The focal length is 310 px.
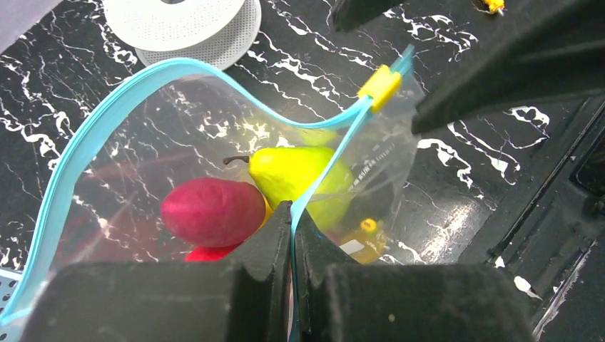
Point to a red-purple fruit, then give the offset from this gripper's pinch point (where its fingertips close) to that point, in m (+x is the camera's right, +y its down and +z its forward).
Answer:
[212,211], offset (-0.051, 0.006, 0.046)

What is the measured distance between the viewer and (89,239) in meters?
0.386

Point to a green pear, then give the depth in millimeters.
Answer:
[300,174], 234 millimeters

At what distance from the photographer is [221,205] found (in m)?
0.198

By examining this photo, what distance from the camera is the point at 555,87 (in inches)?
4.40

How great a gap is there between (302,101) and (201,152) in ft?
0.485

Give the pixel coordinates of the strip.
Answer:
(292,214)

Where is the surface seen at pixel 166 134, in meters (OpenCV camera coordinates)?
(-0.175, -0.054, 0.414)

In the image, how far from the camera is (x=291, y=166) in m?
0.235

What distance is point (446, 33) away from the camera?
0.410m

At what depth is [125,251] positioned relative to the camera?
0.376m

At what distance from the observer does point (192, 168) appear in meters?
0.398

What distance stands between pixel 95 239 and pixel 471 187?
46.2cm

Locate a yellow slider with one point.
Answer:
[379,83]

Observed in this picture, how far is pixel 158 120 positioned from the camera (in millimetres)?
421

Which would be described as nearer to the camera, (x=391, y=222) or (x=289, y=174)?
(x=289, y=174)

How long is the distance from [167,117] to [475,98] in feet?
1.303

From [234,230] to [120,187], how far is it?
0.889ft

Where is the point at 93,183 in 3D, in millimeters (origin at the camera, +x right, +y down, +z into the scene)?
(-270, 13, 404)

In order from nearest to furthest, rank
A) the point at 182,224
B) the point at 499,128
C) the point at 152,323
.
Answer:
the point at 152,323 < the point at 182,224 < the point at 499,128

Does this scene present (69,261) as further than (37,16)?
No
